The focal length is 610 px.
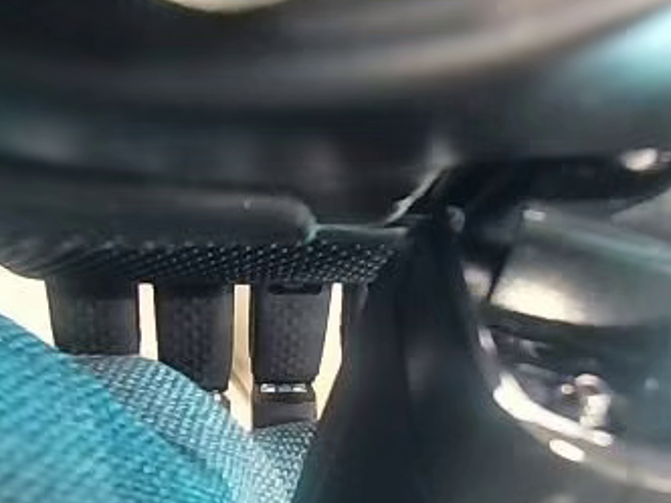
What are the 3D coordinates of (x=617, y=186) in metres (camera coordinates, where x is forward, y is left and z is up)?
(0.072, -0.030, 0.006)

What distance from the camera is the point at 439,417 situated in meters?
0.061

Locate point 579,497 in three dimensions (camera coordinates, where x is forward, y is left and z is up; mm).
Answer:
(58, -23, -24)

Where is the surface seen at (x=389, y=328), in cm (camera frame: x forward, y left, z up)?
(7.0, -0.6, -0.9)

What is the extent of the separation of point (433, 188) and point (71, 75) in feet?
0.131

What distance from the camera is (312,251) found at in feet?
0.298

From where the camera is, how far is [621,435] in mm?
62

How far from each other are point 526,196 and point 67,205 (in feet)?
0.166

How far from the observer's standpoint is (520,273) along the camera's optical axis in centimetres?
7.0

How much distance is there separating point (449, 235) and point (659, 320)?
26mm

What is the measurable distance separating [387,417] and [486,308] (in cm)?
1.6

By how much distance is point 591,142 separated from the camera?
0.216 ft

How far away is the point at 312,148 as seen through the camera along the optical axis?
0.209ft

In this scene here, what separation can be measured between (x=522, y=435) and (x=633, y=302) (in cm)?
2.2

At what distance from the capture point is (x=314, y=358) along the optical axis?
14.0 cm

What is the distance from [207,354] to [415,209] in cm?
7.8

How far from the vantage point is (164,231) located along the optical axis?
0.073 meters

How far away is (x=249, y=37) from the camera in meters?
0.057
